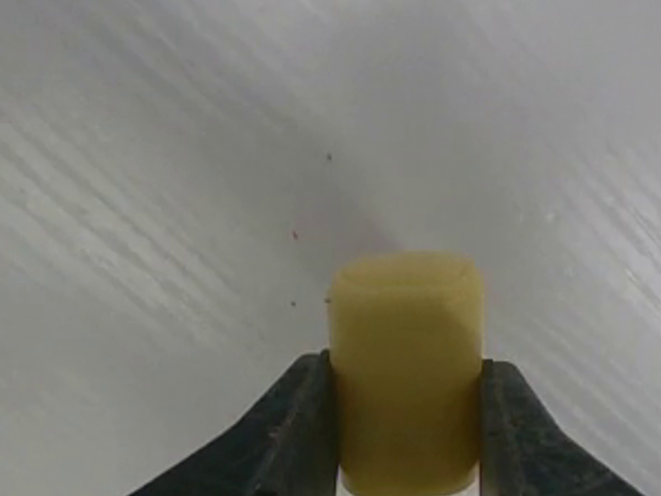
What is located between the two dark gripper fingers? A yellow object with rounded corners.
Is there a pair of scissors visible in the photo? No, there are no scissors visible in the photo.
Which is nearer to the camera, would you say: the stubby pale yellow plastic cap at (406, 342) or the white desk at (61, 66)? The stubby pale yellow plastic cap
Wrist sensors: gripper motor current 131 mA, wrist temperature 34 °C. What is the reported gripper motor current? 131 mA
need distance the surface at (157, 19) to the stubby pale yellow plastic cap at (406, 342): About 8.0 centimeters
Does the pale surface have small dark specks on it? Yes, it does.
